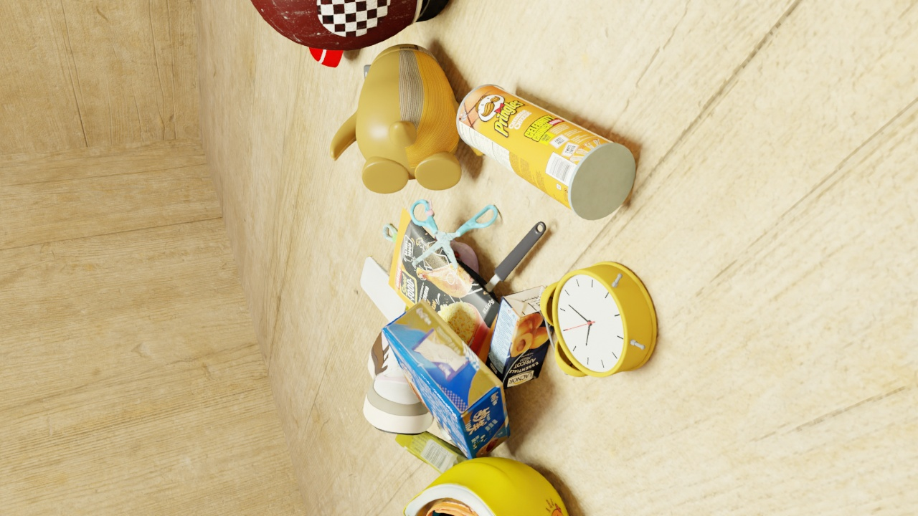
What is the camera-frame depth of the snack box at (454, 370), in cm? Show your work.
Edge pixels: (400, 316), (500, 442)
Real size across the view: about 21.0 cm
Size in pixels = sqrt((500 - 400)^2 + (442 - 316)^2) = 161 px
Focal length: about 660 px
Depth = focal length * real size / size in pixels = 660 * 21.0 / 161 = 86.1 cm
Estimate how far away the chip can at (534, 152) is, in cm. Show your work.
Edge pixels: (457, 113), (629, 194)
Real size across the view: about 19.7 cm
Size in pixels = sqrt((629 - 457)^2 + (194 - 113)^2) = 190 px
Depth = focal length * real size / size in pixels = 660 * 19.7 / 190 = 68.4 cm
